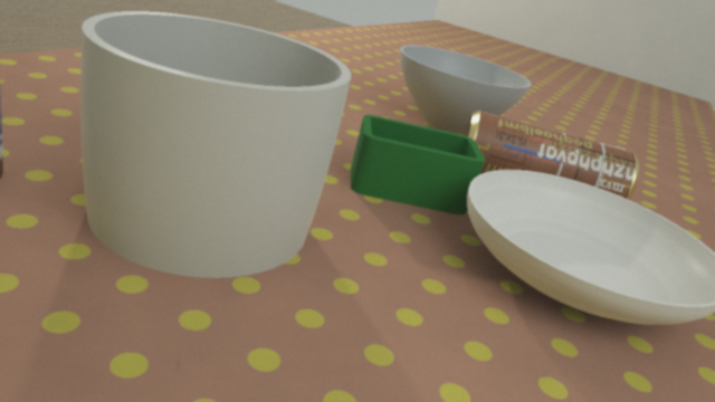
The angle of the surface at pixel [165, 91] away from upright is 0°.
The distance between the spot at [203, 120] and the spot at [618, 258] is 284 millimeters.
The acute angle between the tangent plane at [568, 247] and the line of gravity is 90°.
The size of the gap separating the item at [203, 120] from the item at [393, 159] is 53 millimeters.
